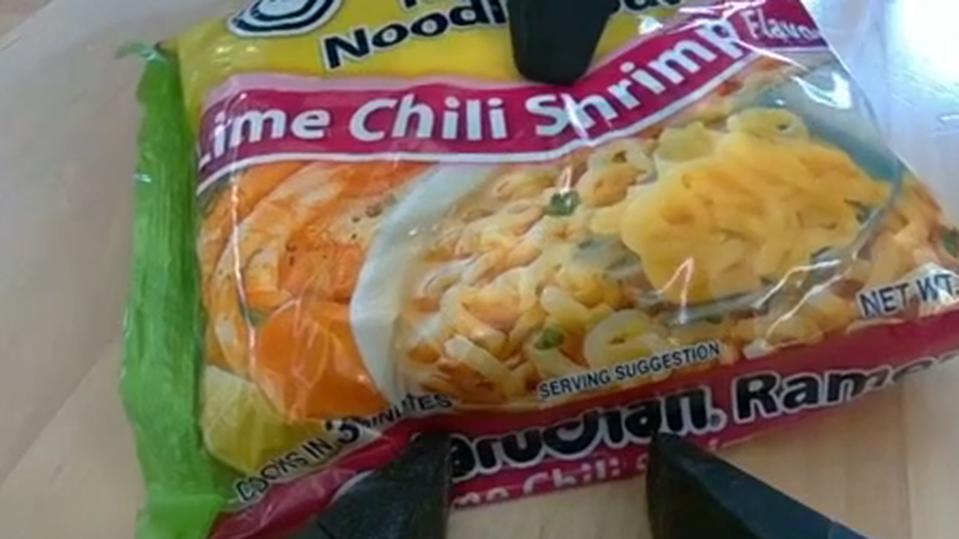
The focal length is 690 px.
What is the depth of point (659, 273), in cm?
9.5
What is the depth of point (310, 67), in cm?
11.7
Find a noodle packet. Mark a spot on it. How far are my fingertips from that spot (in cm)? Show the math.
Where the fingertips would meet: at (545, 460), depth ≈ 11.0 cm
Noodle packet: at (553, 271), depth ≈ 9.5 cm
Ahead = object depth − fingertip depth = 9.5 − 11.0 = -1.5 cm
Right of the fingertips ≈ 0.0 cm
Down from the fingertips ≈ -2.8 cm
Straight-line distance = √(ahead² + right² + down²) = √((-1.5)² + 0.0² + (-2.8)²) = 3.2 cm
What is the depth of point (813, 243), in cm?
9.8
